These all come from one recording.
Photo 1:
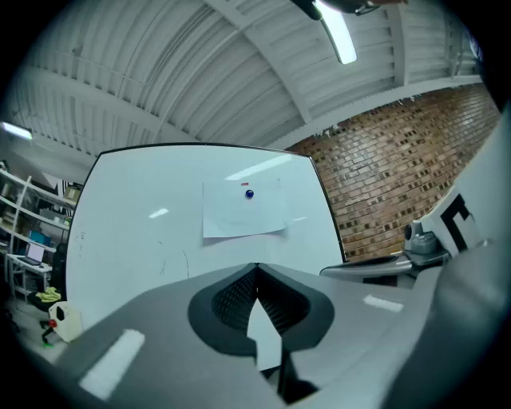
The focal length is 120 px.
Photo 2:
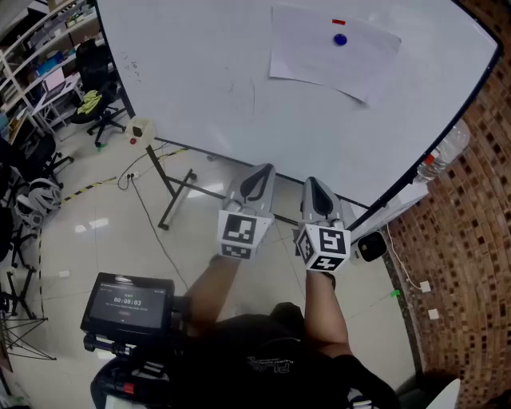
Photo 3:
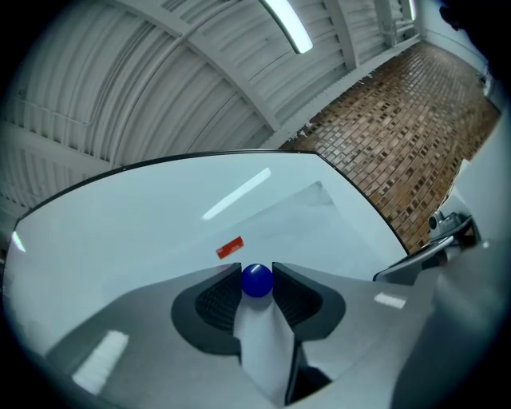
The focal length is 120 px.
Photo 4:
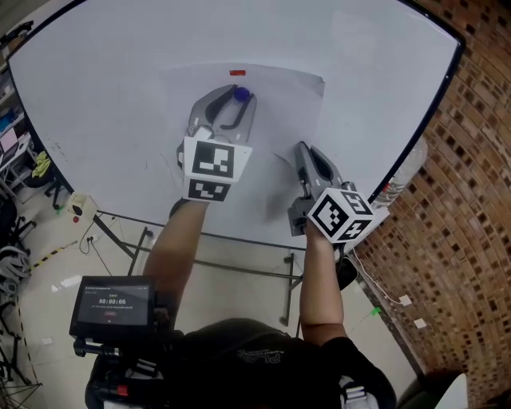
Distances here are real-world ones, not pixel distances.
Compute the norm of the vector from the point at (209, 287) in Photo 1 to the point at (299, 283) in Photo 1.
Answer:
2.2 inches
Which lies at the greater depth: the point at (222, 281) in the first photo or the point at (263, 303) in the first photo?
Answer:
The point at (263, 303) in the first photo
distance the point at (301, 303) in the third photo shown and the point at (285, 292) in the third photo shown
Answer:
0.8 inches
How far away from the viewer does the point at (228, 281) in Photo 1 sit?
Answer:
2.7 inches
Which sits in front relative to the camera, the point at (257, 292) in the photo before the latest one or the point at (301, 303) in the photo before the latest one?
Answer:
The point at (301, 303) in the photo before the latest one
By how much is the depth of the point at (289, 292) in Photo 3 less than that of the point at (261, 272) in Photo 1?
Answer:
0.9 inches
